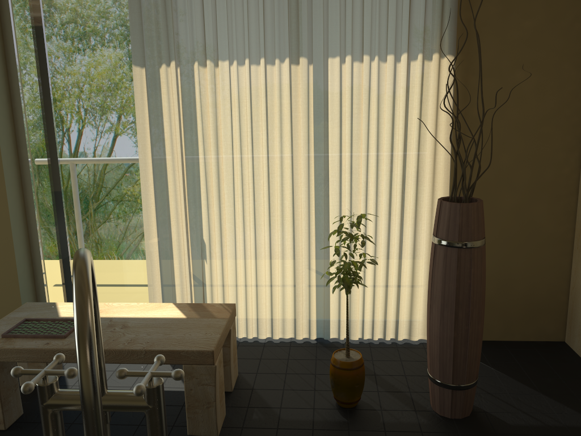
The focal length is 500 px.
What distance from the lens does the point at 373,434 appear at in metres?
2.15

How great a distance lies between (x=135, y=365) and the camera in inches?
109

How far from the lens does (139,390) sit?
2.27ft

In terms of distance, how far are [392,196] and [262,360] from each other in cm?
116

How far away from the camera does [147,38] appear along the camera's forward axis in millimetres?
2737

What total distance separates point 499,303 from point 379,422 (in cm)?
114

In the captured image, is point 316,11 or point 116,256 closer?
point 316,11

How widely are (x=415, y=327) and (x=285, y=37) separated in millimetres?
1791

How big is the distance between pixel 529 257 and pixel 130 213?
7.84 feet

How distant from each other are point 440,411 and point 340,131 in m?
1.48

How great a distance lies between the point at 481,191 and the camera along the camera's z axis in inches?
110

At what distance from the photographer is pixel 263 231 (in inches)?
114

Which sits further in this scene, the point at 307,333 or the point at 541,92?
the point at 307,333

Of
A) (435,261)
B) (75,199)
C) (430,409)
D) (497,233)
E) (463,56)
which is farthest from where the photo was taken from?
(75,199)

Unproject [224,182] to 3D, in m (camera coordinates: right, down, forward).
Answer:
(-0.37, -0.16, 2.87)

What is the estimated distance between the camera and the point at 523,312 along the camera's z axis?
9.58 feet

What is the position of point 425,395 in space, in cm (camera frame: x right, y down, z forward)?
(65, 89, 242)

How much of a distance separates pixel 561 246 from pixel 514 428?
44.9 inches

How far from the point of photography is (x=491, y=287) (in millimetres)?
2907

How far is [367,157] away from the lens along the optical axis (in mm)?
2770

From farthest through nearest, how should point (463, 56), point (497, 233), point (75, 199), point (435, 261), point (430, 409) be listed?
point (75, 199) → point (497, 233) → point (463, 56) → point (430, 409) → point (435, 261)

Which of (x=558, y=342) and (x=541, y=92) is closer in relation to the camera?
(x=541, y=92)

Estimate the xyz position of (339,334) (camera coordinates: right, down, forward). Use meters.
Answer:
(0.29, 0.74, 2.98)
